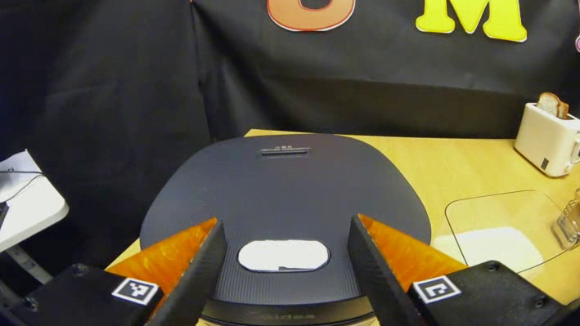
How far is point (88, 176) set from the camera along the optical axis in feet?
2.177

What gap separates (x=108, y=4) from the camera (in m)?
0.482

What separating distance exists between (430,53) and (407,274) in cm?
65.0

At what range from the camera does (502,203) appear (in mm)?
357

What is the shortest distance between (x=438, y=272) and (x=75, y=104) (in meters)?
0.864

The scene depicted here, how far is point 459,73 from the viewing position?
528 mm

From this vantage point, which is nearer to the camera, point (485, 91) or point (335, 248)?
point (335, 248)

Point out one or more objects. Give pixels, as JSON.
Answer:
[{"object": "wire chopstick holder", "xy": [579, 215]}]

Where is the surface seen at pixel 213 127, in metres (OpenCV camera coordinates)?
(-0.295, -0.148, 0.965)

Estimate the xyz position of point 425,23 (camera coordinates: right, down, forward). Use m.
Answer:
(0.350, -0.383, 0.497)

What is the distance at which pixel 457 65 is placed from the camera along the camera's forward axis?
1.701 feet

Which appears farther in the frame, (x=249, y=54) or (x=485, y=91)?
(x=249, y=54)

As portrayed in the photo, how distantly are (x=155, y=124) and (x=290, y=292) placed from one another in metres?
0.851

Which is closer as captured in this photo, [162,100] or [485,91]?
[485,91]

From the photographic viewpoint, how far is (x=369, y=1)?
1.733 feet

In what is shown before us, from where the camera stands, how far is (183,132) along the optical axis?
900mm

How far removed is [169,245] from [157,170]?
33.82 inches

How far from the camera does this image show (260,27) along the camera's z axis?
665 mm
